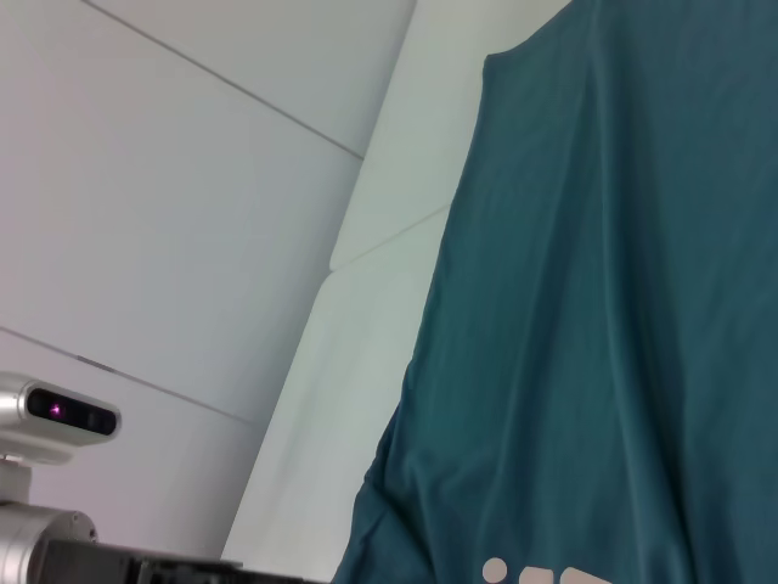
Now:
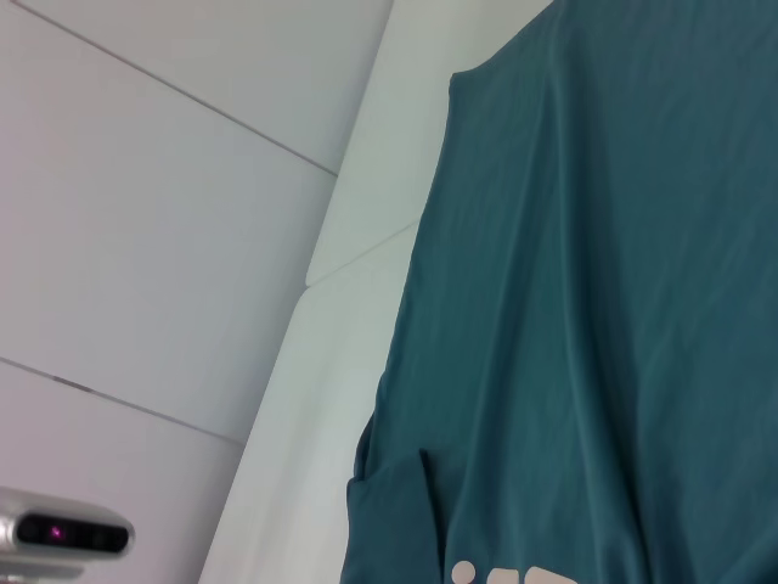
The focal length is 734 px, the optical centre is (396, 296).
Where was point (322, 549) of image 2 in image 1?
[345, 537]
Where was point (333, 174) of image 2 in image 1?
[359, 158]
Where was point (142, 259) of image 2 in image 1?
[167, 240]
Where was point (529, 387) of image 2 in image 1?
[566, 381]
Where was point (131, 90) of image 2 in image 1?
[158, 69]
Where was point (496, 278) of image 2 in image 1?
[531, 267]
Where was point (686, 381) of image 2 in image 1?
[738, 380]
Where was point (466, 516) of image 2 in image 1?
[497, 512]
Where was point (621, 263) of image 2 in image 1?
[667, 255]
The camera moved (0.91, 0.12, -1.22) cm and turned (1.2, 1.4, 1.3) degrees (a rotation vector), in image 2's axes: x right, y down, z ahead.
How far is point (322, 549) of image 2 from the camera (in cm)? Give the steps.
Same point in image 1: (345, 537)
Lens distortion: small
Without the rotation = (345, 537) rotated by (-1.2, -1.4, -1.3) degrees = (332, 556)
Disparity in x = 332 − 322 = 10 px
Pixels from centre = 332 − 396 = -64 px
Depth = (focal length × move right − pixels from centre × move ahead) / disparity = (734 × 0.91 − (-64) × (-1.22)) / 10 = (667.94 − 78.08) / 10 = 589.86 / 10 = 59.0 cm
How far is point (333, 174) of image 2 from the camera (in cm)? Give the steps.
Same point in image 1: (359, 158)
Lens distortion: small
Without the rotation = (359, 158) rotated by (-1.2, -1.4, -1.3) degrees = (338, 175)
Disparity in x = 338 − 333 = 5 px, too small to triangulate
Estimated depth ≈ 108.9 cm
